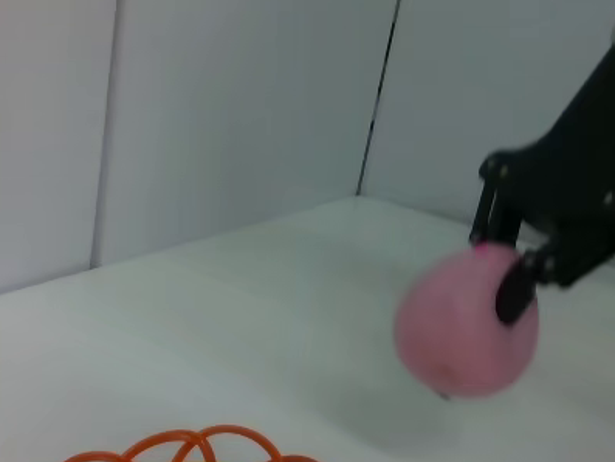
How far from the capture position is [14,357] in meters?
0.496

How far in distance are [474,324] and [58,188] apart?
0.968 feet

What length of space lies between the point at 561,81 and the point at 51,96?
48.5cm

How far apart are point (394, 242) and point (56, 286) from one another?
1.073ft

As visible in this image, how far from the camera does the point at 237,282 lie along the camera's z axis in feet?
2.181

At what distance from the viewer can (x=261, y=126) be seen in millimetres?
765

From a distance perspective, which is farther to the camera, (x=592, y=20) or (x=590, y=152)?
(x=592, y=20)

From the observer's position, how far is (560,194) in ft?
1.364

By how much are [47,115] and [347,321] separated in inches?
9.20

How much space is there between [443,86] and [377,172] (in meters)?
0.107

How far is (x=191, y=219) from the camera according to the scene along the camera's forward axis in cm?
72.1

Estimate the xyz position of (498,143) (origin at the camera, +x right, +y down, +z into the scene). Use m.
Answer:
(0.176, -0.081, 0.897)

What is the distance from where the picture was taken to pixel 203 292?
634 mm

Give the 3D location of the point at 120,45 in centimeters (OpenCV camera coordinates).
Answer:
(-11.8, -11.7, 59.9)

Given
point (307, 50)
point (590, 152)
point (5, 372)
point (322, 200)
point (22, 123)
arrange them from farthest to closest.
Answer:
point (322, 200) → point (307, 50) → point (22, 123) → point (5, 372) → point (590, 152)

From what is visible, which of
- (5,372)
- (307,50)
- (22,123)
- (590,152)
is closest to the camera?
(590,152)

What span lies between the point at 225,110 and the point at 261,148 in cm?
6.8

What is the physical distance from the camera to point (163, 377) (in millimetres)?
503

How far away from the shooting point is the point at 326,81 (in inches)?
32.85

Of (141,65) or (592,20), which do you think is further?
(592,20)

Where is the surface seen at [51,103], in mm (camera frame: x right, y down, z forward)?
(-152, -76, 562)

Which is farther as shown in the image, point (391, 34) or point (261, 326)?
point (391, 34)

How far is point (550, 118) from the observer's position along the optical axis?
874mm
